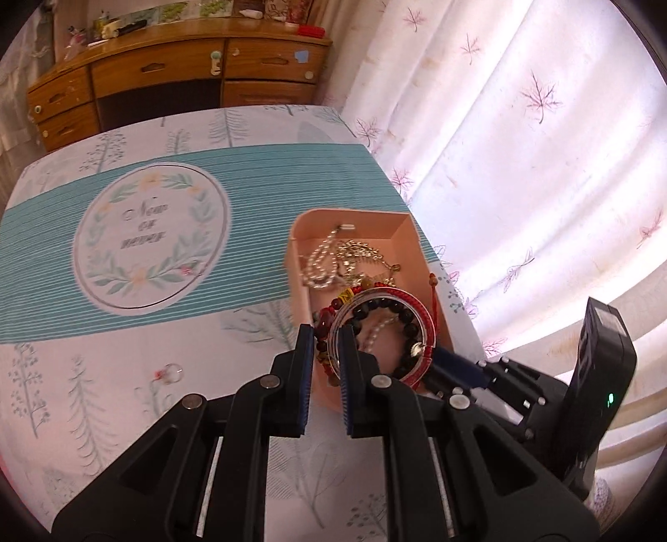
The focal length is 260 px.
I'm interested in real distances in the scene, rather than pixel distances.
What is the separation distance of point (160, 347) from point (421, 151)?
566mm

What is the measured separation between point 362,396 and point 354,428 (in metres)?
0.012

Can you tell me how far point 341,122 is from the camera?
42.5 cm

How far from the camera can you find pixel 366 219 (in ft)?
0.845

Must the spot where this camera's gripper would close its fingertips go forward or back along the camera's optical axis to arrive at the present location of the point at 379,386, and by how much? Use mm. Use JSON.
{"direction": "back", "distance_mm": 54}

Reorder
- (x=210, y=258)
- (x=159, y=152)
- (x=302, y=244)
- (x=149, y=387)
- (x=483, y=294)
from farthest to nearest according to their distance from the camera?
(x=483, y=294) → (x=159, y=152) → (x=302, y=244) → (x=210, y=258) → (x=149, y=387)

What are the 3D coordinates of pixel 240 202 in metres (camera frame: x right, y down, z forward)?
(-0.097, -0.067, 0.273)

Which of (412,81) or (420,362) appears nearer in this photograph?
(420,362)

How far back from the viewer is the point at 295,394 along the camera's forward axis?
0.250 ft

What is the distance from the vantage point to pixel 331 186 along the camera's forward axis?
0.324 meters

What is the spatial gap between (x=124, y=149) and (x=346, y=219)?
350 millimetres

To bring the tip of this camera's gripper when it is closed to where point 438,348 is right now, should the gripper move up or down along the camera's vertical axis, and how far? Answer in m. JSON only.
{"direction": "down", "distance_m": 0.034}

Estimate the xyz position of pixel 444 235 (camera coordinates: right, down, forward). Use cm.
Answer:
(21.0, -4.6, 42.3)

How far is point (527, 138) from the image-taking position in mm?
234

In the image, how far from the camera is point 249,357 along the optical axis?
0.646ft

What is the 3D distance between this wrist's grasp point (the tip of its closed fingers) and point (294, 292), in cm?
8.9

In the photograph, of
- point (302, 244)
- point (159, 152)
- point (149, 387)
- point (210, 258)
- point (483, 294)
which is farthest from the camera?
point (483, 294)

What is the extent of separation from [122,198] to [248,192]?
6.53 inches

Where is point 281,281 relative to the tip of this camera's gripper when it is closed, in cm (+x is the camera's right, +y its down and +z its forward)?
(-4.3, -1.6, 10.9)

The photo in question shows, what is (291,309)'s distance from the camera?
0.228 metres

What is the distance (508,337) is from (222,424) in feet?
1.311

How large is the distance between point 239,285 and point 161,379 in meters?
0.114

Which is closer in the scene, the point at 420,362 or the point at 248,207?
the point at 420,362

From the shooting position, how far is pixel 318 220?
24.5 centimetres

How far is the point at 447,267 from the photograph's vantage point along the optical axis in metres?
0.462

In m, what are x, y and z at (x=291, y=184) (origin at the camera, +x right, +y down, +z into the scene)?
(-0.044, -0.095, 0.306)

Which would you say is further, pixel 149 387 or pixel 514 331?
pixel 514 331
